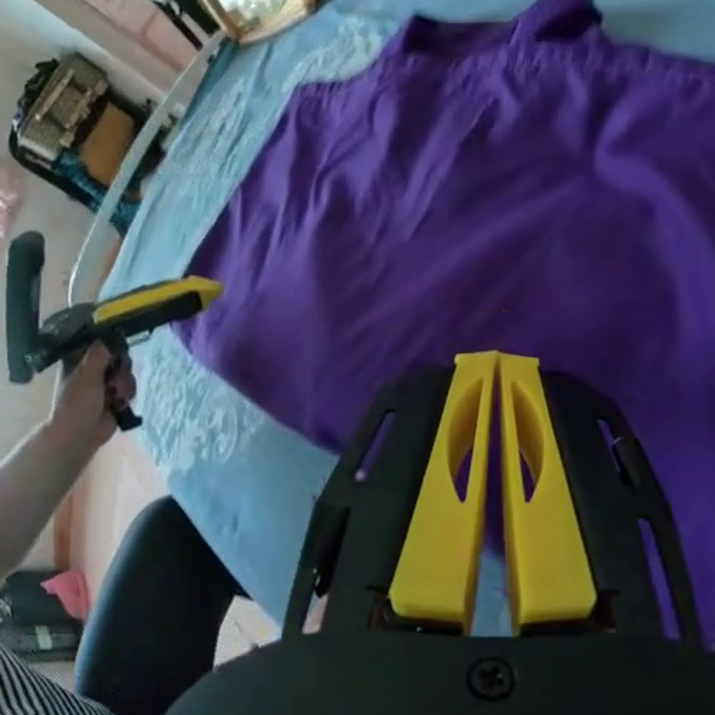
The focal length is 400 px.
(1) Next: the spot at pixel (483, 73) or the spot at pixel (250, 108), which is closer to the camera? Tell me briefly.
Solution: The spot at pixel (483, 73) is the nearer one.
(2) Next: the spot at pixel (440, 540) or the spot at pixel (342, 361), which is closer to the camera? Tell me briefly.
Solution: The spot at pixel (440, 540) is the nearer one.
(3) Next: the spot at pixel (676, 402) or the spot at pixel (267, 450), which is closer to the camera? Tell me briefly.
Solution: The spot at pixel (676, 402) is the nearer one.
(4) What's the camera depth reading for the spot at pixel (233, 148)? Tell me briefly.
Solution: Close to 28.9 inches.
